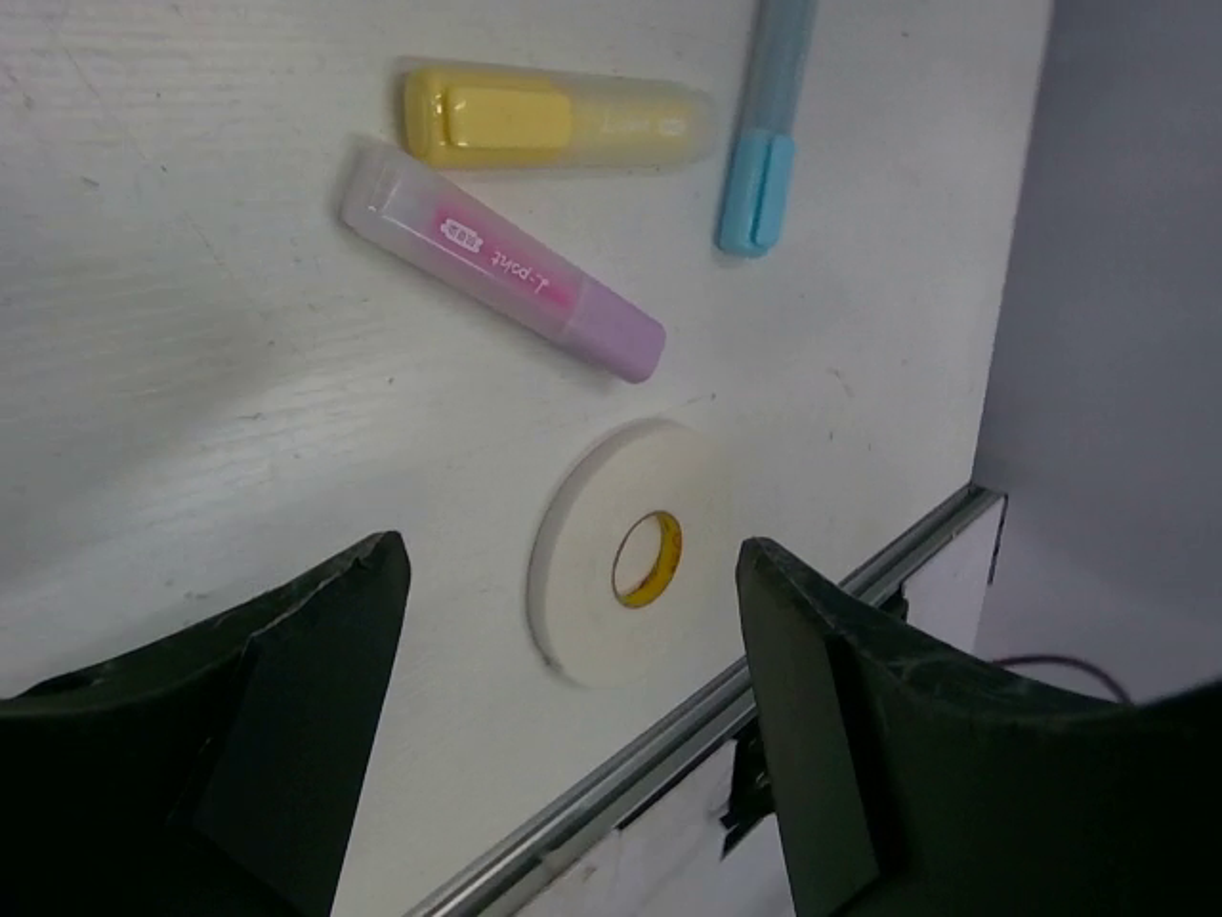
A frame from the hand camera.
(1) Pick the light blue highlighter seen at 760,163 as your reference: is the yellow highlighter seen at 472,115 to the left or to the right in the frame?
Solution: left
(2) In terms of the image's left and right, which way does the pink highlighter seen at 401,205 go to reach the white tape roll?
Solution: right
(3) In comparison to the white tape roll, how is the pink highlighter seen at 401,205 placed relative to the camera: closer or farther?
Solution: closer
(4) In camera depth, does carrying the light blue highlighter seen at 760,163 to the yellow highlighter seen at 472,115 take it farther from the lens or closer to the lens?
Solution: closer
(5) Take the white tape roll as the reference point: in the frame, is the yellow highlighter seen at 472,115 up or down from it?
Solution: up
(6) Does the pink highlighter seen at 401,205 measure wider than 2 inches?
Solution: no
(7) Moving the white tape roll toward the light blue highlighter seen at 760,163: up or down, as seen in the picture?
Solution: up
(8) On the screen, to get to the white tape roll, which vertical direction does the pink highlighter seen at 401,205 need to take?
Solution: down
